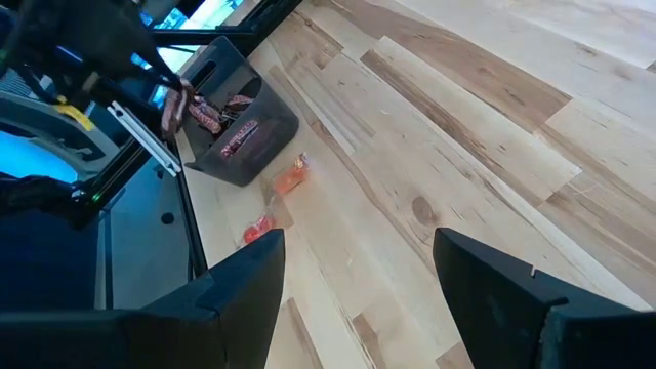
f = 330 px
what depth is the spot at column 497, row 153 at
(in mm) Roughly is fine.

289

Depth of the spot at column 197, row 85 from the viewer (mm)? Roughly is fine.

520

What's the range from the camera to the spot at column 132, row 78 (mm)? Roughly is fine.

357

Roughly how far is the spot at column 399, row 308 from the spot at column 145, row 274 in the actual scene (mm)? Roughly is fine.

2098

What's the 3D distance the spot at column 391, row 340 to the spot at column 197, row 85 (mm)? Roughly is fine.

459

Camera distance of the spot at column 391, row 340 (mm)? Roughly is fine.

273

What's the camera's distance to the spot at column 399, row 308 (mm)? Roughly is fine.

280

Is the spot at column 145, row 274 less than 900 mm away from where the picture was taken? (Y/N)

N.

